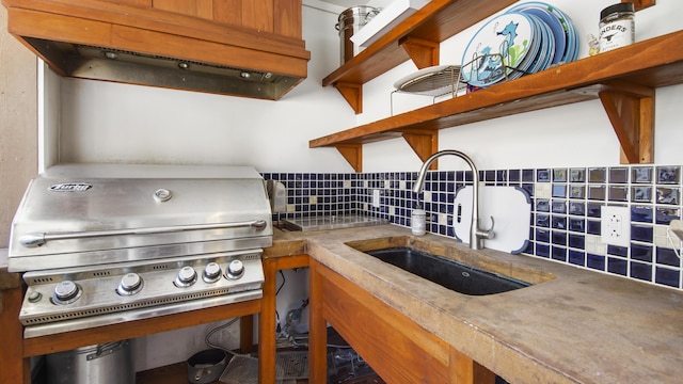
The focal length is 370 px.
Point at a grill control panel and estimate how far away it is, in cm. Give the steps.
Position in the image: (137, 286)
Edge pixels: (24, 303), (263, 271)
Size in pixels = sqrt((263 - 24)^2 + (303 - 271)^2) = 241 px
True size ≈ 68.8 cm
Depth = focal length * true size / size in pixels = 370 * 68.8 / 241 = 105.6 cm
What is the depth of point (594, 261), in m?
0.896
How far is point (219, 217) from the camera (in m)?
1.195
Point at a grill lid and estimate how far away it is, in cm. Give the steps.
Position in the image: (137, 213)
Edge pixels: (13, 224), (269, 205)
Size in pixels = sqrt((269 - 13)^2 + (224 - 205)^2) = 257 px
True size ≈ 78.9 cm
Depth = focal length * true size / size in pixels = 370 * 78.9 / 257 = 113.6 cm
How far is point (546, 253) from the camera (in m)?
0.993
